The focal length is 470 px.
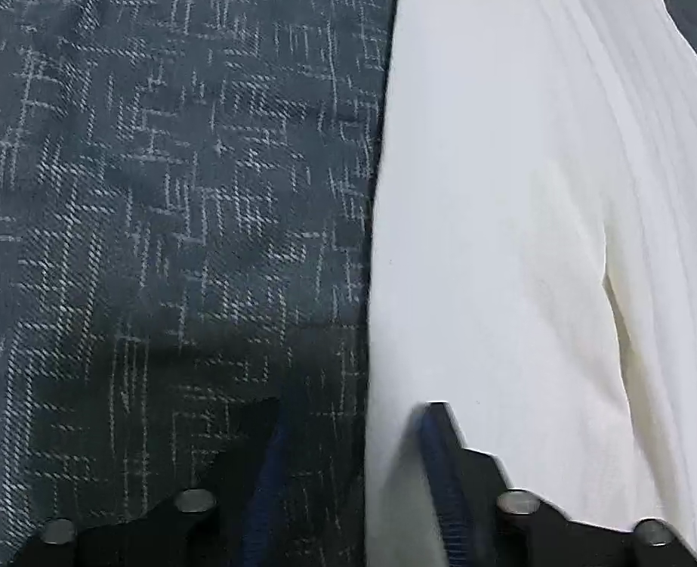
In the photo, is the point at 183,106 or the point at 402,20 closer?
the point at 183,106

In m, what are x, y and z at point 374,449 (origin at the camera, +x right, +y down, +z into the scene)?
(0.005, 0.035, 0.094)

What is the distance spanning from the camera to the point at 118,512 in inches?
2.83

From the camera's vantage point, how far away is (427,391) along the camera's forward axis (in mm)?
101

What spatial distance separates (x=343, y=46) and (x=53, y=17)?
0.078 metres

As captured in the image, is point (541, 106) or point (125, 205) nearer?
point (125, 205)

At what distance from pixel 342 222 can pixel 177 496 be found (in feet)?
0.225

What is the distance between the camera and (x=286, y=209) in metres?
0.102

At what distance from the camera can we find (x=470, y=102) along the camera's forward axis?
12.8cm

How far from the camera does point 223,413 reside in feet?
0.284

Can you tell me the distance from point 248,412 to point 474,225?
7.2cm

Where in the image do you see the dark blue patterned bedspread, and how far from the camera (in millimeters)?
(51,114), 79 millimeters

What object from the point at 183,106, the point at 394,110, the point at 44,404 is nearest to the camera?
the point at 44,404

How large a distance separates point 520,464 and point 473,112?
98 mm

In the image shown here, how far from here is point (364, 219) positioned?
0.109 m

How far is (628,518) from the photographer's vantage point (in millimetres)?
110

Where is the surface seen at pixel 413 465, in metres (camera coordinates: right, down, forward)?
(0.014, 0.039, 0.094)

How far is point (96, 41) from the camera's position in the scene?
0.086 metres
